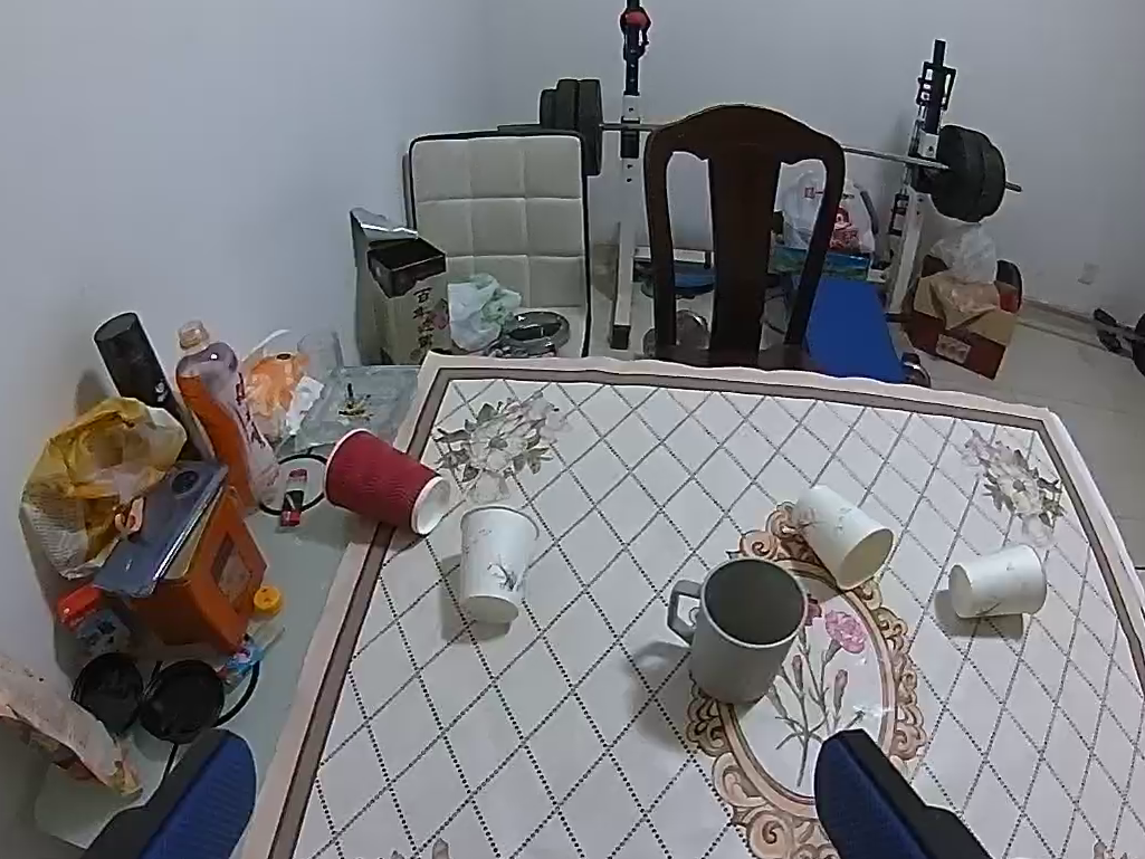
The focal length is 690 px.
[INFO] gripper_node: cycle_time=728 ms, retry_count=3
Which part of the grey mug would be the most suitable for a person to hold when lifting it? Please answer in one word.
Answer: Handle
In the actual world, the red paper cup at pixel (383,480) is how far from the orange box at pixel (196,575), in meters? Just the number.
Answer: 0.208
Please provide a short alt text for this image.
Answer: A robot gripper's view of a tabletop with drinkware in a cluttered room.
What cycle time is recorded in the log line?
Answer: 728 ms
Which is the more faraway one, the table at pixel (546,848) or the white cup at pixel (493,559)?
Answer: white cup
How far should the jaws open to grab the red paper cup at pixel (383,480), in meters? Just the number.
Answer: 0.078
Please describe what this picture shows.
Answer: The picture shows an indoor room in which several cups and a mug rest on a table with a patterned cloth, with assorted household items to the left and chairs and a barbell on a rack in the background.
